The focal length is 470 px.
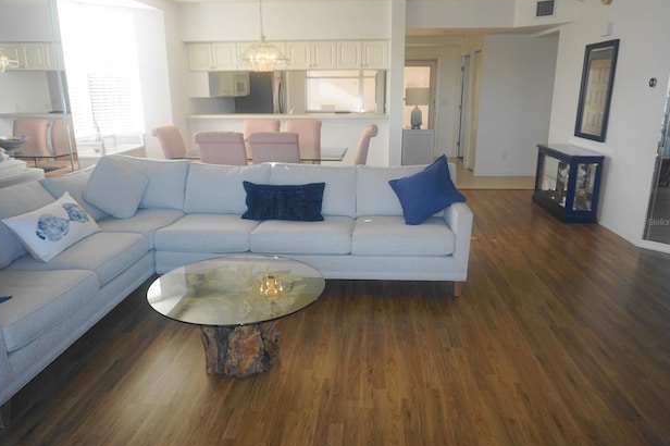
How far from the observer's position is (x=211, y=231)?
3462 millimetres

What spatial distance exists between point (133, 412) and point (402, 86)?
18.3 feet

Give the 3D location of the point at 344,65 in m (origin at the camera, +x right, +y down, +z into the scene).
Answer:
(0.14, -2.32, 7.00)

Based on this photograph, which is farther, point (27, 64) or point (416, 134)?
point (416, 134)

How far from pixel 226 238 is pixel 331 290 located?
0.87 metres

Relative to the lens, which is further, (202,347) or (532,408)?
(202,347)

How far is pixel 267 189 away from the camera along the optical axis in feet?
12.5

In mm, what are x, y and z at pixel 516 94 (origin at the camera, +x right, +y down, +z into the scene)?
(2962, -2107, 7722)

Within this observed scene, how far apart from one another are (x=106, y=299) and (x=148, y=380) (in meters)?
0.69

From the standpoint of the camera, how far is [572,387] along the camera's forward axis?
240cm

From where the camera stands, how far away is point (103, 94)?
20.3 ft

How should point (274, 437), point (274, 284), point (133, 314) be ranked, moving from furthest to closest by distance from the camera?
point (133, 314), point (274, 284), point (274, 437)

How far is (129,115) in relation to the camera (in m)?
6.69

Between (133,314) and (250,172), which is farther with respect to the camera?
(250,172)

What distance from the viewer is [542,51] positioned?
7534mm

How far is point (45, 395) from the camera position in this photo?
2.37 m

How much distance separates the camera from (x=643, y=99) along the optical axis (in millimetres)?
4478

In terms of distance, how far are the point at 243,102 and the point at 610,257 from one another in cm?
637

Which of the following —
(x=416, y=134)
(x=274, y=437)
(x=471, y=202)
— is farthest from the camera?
(x=416, y=134)

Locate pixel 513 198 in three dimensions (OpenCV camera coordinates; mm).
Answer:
(2452, -335, 6473)

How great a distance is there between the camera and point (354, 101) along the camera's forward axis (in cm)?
902

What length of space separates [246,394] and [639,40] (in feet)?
15.6

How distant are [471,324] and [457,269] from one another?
0.43 m
